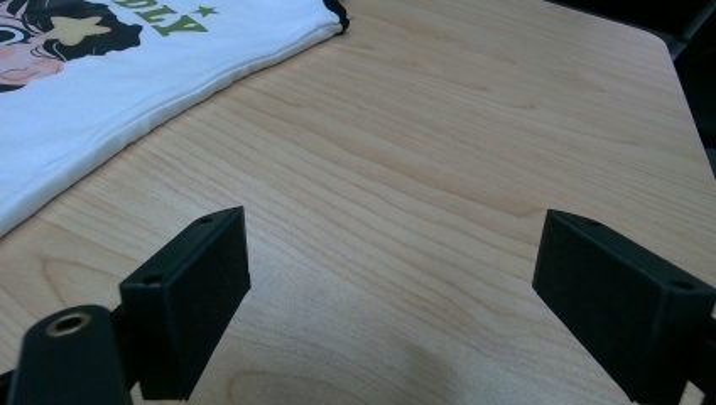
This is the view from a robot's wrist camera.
In this picture, how far from the camera is pixel (29,125) (centimetres)? Just the number.
15.7

Give an estimate of the distance between pixel (539,117) and pixel (303,313). Measure in centimetres. Just the number.
19.5

Which one is closer to the lens, pixel (179,90) or pixel (303,313), in this image?
pixel (303,313)

Range to pixel (539,117) (centimetres)? Just the number.
23.0

Pixel (211,152) is how far from the camera (centimetres)? Just the number.
16.7

distance camera pixel (514,196)
Measure in centimetres. Just the number.
17.6

Depth to pixel (162,142), please. Measure in centimetres. Just the number.
16.7

How much is the distance from pixel (514,196) to pixel (211,152) (centimetres)? Just the number.
14.4

